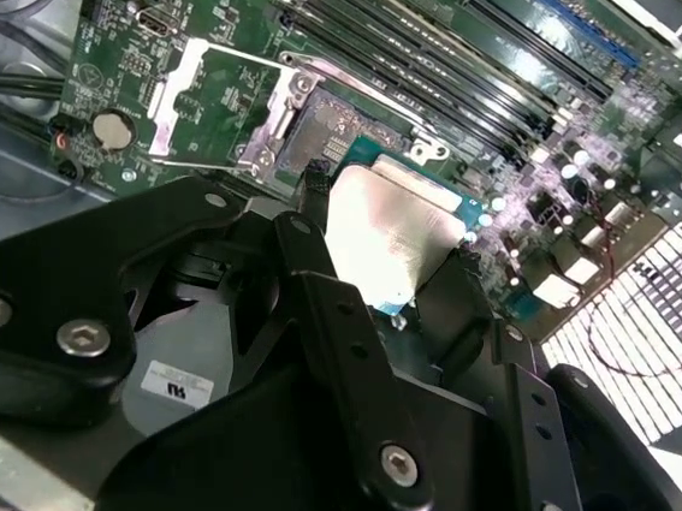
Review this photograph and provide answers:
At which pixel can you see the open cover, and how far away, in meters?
[211, 105], 0.254 meters

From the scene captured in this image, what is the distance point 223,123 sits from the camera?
0.849 feet

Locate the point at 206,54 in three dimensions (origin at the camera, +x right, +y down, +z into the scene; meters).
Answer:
(-0.067, -0.100, 0.240)

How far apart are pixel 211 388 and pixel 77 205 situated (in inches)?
5.19

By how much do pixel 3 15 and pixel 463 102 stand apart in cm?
23.9

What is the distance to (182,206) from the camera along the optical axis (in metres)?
0.096

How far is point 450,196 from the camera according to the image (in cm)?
14.2

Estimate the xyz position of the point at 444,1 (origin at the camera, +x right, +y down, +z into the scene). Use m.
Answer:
(0.048, -0.119, 0.223)

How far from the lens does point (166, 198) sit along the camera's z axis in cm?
9.6

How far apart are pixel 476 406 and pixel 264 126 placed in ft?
0.657

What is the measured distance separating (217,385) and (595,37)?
24.5cm

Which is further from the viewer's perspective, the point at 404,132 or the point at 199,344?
the point at 404,132

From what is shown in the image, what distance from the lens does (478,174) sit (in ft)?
0.872

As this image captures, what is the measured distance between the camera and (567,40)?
0.747ft

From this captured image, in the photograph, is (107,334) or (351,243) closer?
(107,334)

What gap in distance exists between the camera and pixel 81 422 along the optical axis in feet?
0.198

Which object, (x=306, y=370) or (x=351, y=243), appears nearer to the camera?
(x=306, y=370)

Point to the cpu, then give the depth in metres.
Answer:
[391, 236], 0.147 metres

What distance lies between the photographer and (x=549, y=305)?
30.0 centimetres
